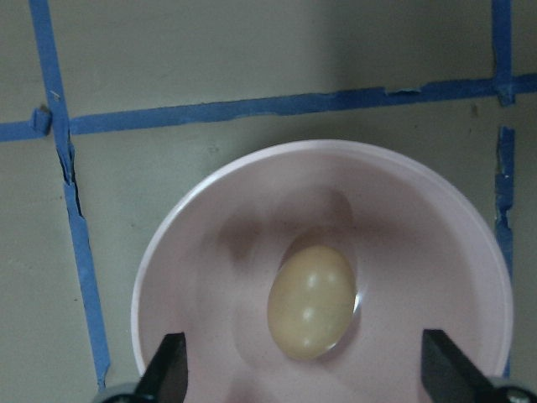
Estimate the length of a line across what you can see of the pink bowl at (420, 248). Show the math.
Actual span ≈ 14.2 cm
Edges: (139, 271), (506, 271)
Apparent span = 506 - 139 = 367 px
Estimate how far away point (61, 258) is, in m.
0.224
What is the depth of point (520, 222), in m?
0.216
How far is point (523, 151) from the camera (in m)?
0.209
